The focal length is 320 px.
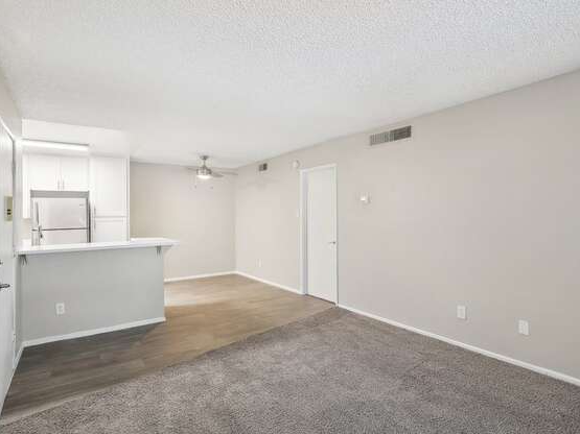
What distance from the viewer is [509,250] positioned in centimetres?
312

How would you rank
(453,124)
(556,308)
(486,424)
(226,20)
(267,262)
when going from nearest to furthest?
(226,20) < (486,424) < (556,308) < (453,124) < (267,262)

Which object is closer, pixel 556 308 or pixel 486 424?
pixel 486 424

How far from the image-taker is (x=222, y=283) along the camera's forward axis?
6.44 metres

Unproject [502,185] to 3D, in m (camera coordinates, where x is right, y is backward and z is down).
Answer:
(1.99, -3.15, -0.30)

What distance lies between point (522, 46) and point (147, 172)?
20.2 feet

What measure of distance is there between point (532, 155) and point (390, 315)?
232 cm

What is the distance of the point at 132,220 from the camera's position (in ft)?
20.4

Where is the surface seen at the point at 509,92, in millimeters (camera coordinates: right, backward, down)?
(2019, -3102, -1156)

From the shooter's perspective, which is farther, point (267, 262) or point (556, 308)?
point (267, 262)

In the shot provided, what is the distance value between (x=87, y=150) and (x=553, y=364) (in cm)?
636

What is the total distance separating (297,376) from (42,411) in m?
1.92

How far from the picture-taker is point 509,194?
3.11 metres

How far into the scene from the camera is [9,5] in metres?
1.64

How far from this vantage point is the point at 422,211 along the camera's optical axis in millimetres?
3801

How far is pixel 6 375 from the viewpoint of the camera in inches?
93.8

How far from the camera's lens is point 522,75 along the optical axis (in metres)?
2.80

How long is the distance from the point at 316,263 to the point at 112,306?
310 centimetres

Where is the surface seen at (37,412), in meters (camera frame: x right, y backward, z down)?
(-1.80, -2.15, 1.39)

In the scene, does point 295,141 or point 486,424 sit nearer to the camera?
point 486,424

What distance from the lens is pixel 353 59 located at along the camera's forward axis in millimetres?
2413

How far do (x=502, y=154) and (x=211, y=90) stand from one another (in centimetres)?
278

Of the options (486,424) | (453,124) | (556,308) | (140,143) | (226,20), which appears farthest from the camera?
(140,143)
